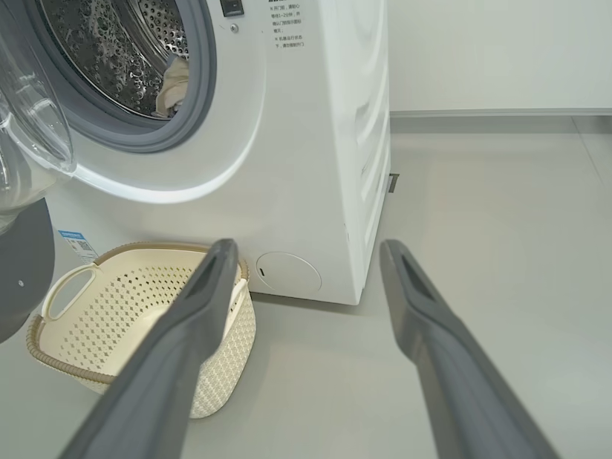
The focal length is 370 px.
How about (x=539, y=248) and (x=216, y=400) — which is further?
(x=539, y=248)

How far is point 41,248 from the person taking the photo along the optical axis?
14.17 inches

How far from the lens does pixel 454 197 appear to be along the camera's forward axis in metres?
0.836

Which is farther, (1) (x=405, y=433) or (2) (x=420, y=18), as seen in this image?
(2) (x=420, y=18)

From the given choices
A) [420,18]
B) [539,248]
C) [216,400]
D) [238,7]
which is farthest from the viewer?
[420,18]

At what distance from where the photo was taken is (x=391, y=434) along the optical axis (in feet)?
1.487

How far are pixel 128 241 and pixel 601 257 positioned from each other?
816 millimetres

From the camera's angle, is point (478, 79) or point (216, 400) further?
point (478, 79)

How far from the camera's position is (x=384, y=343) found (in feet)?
1.838

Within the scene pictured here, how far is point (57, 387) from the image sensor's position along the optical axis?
0.570 meters

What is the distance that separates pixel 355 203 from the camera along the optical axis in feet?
1.714

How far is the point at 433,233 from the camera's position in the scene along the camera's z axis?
29.61 inches

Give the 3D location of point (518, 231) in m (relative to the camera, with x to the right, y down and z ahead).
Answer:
(0.406, 0.004, 0.715)

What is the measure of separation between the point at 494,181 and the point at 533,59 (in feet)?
0.969

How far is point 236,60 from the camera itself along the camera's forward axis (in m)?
0.405

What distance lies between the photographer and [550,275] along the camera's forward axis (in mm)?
619

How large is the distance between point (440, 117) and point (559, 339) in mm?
706

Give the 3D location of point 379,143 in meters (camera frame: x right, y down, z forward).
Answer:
(0.137, -0.161, 0.707)

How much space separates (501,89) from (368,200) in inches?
21.52

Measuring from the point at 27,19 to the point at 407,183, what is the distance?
2.522 ft

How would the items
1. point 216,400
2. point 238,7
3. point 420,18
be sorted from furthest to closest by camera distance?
point 420,18
point 216,400
point 238,7

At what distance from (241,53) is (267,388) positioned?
442 mm

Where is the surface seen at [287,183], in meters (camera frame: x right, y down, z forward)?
(-0.024, -0.058, 0.466)
